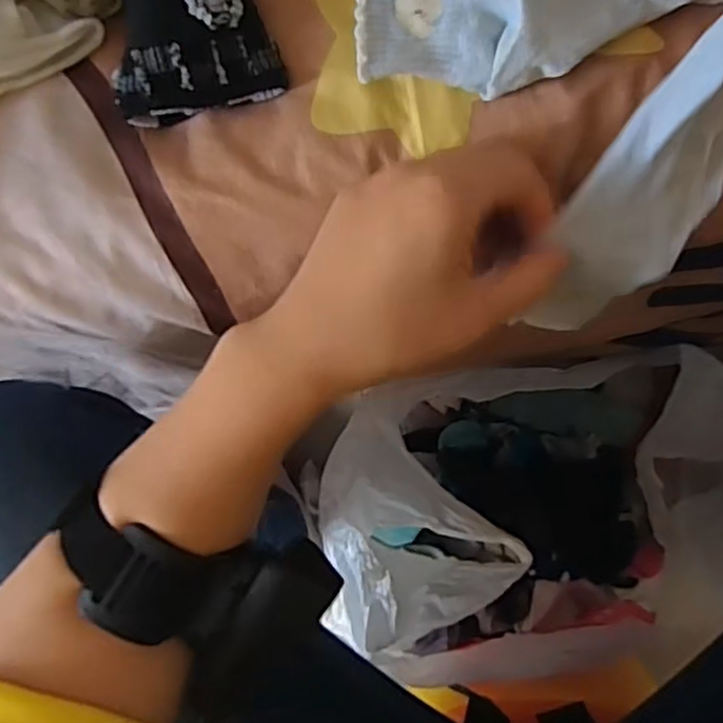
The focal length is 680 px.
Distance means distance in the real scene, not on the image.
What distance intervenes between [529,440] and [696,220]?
14.22 inches

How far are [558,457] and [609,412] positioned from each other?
0.251ft

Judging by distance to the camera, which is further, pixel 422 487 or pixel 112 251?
pixel 422 487

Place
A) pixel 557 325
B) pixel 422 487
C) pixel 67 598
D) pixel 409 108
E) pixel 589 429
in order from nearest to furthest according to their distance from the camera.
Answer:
pixel 67 598
pixel 409 108
pixel 557 325
pixel 422 487
pixel 589 429

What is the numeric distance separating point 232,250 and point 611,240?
6.84 inches

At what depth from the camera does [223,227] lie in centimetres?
31.6

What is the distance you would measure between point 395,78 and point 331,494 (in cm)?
31.4

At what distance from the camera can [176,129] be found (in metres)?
0.318

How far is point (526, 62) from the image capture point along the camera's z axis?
0.274 m

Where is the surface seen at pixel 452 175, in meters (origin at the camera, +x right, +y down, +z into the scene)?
(0.034, -0.069, 0.244)

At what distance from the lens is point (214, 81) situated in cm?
29.9

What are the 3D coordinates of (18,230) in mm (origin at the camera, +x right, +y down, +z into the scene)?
(-156, -61, 318)

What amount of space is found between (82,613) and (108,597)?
1.1 centimetres

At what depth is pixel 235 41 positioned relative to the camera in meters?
0.299

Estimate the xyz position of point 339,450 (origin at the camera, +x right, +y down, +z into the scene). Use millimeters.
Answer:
(-15, 67, 532)

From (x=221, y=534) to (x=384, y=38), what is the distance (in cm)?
21.5

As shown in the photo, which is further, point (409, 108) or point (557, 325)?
point (557, 325)

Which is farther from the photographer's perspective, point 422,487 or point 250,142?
point 422,487

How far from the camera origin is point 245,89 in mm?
303

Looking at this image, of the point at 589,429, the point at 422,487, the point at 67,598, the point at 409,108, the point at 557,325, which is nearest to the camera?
the point at 67,598

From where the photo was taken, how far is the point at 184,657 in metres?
0.288

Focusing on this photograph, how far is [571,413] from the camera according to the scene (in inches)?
25.52

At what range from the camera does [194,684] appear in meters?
0.294
